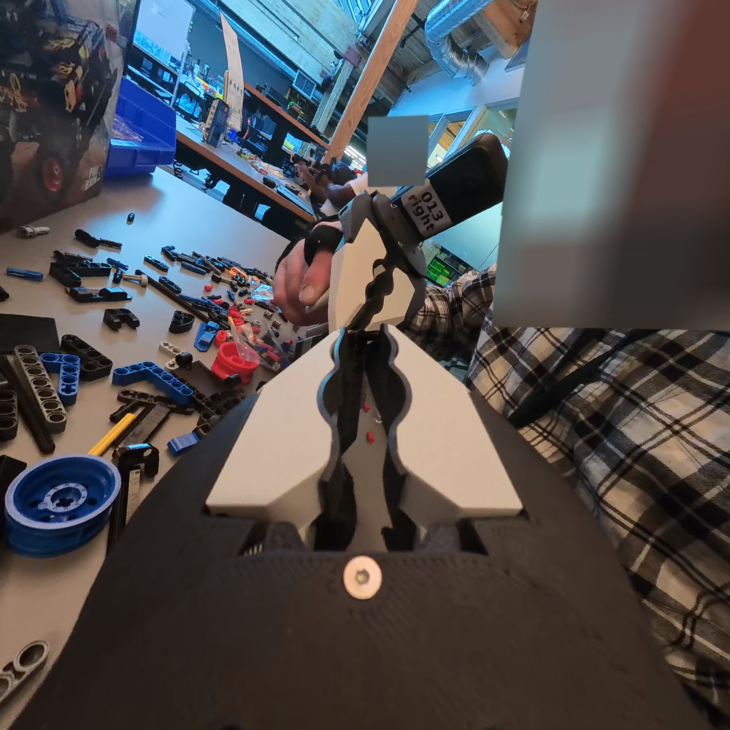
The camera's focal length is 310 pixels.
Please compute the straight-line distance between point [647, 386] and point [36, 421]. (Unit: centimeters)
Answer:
Roughly 34.3 centimeters.
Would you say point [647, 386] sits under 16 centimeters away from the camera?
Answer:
No.
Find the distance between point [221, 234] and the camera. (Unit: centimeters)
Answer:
Roughly 47.0 centimeters.
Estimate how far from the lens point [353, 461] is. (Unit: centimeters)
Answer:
Roughly 23.8 centimeters.
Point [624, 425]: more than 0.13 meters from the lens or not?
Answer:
Yes.
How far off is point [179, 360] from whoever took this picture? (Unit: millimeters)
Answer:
Roughly 208 millimeters.
